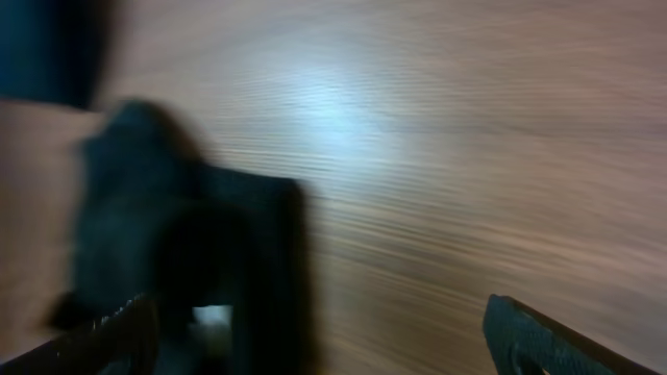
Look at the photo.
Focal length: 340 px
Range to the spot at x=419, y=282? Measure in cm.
15.9 centimeters.

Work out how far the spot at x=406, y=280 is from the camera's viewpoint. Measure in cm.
16.3 centimeters.

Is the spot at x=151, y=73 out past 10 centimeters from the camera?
Yes.

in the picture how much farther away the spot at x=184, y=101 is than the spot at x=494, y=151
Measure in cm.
13.2 centimeters.

